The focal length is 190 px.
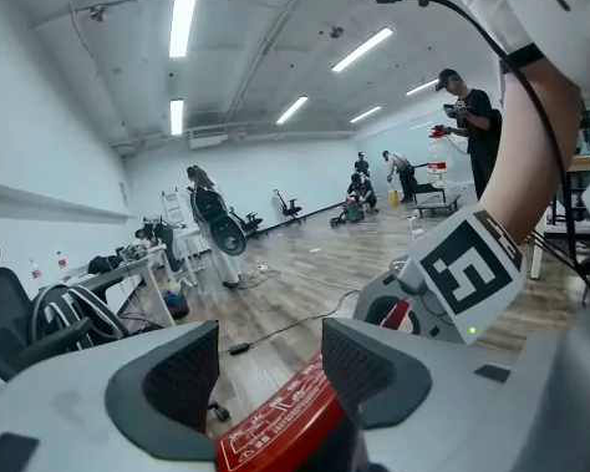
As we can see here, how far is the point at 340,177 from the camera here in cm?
650.6

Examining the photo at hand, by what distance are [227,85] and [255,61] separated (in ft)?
2.73

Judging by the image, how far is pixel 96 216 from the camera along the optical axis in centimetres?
185.0

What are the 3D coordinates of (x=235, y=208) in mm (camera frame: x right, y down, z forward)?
(-1601, -748, 4938)

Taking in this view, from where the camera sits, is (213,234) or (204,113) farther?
(204,113)

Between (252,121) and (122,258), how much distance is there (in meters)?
4.72

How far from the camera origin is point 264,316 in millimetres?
1451

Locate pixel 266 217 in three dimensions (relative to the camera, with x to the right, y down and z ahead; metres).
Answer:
(-0.803, -0.541, 5.394)

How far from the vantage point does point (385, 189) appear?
224.36 inches

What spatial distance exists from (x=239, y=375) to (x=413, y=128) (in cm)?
679.0

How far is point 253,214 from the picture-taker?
5142 millimetres

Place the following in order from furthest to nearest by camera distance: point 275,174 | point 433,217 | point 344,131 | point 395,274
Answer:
point 344,131 > point 275,174 > point 433,217 > point 395,274

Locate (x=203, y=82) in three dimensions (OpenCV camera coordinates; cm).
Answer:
(-161.5, -283.7, 262.8)

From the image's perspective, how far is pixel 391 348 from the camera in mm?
58

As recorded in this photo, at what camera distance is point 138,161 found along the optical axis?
3.58m

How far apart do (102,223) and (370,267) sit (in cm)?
367.1

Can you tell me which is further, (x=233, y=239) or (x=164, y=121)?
(x=164, y=121)

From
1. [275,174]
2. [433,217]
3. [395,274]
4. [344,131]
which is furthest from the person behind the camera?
[344,131]

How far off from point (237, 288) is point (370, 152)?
6.13 m

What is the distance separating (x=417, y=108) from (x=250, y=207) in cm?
581.1

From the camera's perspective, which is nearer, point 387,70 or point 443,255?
point 443,255

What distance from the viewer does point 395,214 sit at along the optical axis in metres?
3.58

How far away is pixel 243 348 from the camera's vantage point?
109.7 cm
